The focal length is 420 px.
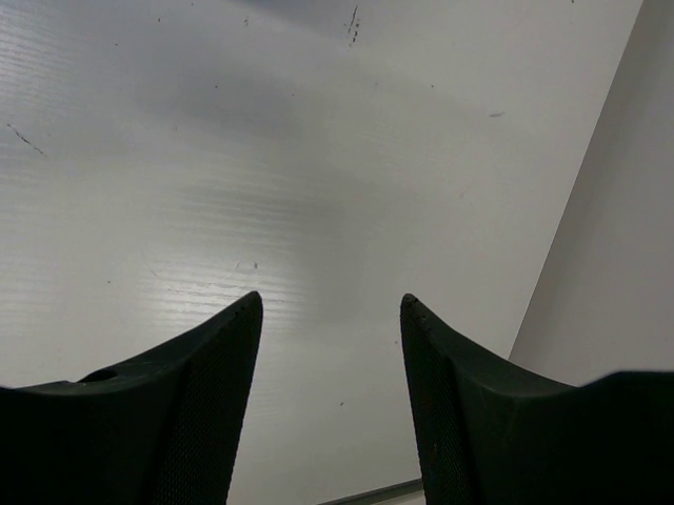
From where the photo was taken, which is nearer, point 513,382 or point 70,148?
point 513,382

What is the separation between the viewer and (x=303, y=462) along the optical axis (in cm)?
30.1

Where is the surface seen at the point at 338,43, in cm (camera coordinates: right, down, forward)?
(-0.4, -10.6, 21.2)

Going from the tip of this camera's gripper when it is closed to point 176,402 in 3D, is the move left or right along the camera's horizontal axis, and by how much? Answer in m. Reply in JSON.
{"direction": "left", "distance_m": 0.025}

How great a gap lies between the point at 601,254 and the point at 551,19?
0.632 feet

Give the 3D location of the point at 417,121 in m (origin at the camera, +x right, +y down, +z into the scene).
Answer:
(0.043, -0.078, 0.250)

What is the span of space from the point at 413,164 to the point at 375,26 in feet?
0.267

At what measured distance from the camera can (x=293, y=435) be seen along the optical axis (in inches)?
11.33

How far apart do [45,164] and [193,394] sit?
145 mm

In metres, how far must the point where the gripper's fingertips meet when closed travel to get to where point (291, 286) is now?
0.101

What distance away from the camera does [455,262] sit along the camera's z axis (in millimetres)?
306

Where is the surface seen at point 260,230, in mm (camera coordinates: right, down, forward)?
(-47, -10, 226)

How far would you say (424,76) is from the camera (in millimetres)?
242

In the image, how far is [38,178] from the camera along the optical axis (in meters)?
0.172

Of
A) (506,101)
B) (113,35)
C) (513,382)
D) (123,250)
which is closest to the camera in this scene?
(513,382)

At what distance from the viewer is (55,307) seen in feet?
0.626

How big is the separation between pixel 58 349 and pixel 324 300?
0.465 ft

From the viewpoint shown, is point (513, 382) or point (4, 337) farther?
point (4, 337)

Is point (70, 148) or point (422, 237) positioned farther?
point (422, 237)

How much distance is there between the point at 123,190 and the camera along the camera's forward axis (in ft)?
0.617

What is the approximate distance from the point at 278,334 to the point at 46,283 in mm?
122

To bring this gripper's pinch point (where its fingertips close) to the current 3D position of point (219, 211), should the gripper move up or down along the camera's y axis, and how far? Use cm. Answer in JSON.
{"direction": "up", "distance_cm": 3.8}

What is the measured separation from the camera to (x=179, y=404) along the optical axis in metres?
0.077

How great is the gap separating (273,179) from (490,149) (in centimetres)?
15.7

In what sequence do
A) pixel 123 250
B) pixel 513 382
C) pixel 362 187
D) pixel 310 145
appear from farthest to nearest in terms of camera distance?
pixel 362 187
pixel 310 145
pixel 123 250
pixel 513 382

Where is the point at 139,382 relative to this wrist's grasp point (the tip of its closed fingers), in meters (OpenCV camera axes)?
(-0.030, 0.004, -0.079)

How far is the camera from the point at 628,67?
32.1cm
